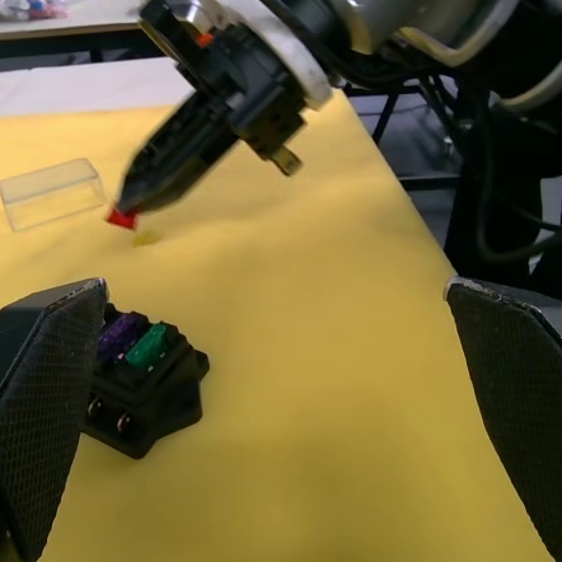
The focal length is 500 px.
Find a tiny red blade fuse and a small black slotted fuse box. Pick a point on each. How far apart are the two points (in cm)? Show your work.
Tiny red blade fuse: pixel (123, 219), depth ≈ 25.8 cm
Small black slotted fuse box: pixel (149, 371), depth ≈ 16.2 cm
Offset in the image plane ≈ 6.3 cm
Depth offset = 25.8 - 16.2 = 9.6 cm
Total distance = sqrt(offset in the image plane^2 + depth offset^2) = sqrt(6.3^2 + 9.6^2) = 11.5 cm
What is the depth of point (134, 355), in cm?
16.1
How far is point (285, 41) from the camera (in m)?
0.20
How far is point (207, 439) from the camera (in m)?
0.18
